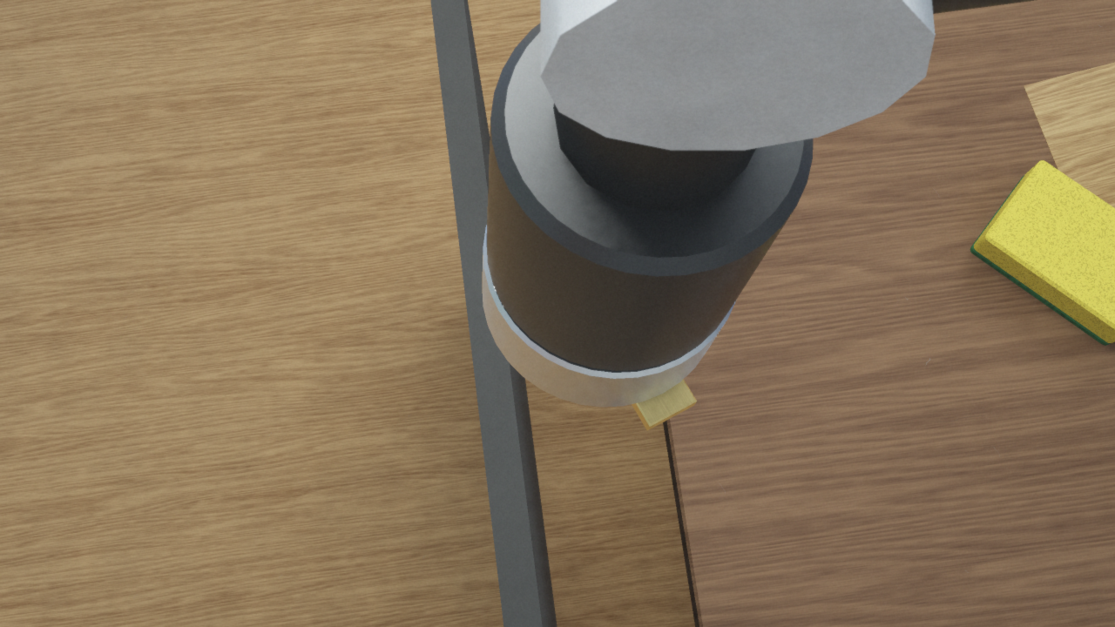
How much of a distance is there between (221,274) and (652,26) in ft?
4.564

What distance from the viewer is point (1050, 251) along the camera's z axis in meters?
0.729

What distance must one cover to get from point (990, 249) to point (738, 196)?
56.5 centimetres

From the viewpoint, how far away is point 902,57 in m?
0.160

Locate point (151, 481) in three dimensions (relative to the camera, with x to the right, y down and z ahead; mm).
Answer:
(-519, 214, 1396)

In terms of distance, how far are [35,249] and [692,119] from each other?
1483 millimetres

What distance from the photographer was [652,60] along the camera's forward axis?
16.1 centimetres

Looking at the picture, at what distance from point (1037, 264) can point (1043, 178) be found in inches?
2.44

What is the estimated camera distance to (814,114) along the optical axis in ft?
0.589

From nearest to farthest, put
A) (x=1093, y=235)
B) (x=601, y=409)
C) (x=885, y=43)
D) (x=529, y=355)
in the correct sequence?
1. (x=885, y=43)
2. (x=529, y=355)
3. (x=1093, y=235)
4. (x=601, y=409)

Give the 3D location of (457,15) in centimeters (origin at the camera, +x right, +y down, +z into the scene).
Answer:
(-6.0, -18.0, 66.1)

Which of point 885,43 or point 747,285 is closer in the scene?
point 885,43

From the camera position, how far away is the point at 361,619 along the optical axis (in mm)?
1353

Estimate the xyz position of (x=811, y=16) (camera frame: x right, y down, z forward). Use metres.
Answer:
(0.035, -0.040, 0.149)

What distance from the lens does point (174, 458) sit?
4.603 ft

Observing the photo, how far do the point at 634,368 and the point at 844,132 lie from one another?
1.789ft

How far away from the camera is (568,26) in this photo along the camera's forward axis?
0.153 m

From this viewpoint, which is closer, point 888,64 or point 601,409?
point 888,64

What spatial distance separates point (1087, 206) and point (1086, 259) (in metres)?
0.037

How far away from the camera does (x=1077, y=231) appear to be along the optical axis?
0.732 m

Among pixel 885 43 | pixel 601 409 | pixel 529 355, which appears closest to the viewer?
pixel 885 43

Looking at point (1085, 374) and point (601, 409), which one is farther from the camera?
point (601, 409)

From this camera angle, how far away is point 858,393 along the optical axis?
2.423 feet
